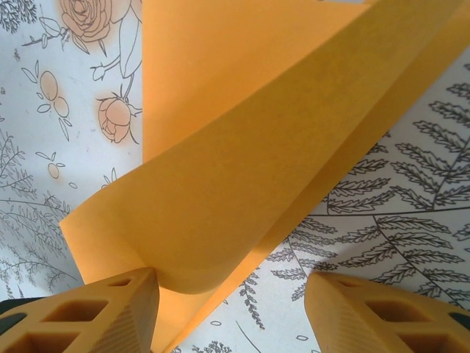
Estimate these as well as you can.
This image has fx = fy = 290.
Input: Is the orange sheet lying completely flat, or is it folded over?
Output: folded over
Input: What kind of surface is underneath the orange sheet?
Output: a white surface with a plant and flower pattern
Input: What's the left-right and up-down distance between where the gripper is pointing and the sheet at (257, 147), in centimeters? Round it. Don't use digits.
Output: Right one centimetre; up five centimetres
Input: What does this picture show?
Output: A close-up from a gripper camera shows a folded orange sheet on a white surface printed with flowers and fern-like leaves, with two orange gripper fingers at the bottom edge.
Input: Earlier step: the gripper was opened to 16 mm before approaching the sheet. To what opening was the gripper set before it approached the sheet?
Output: 16 mm
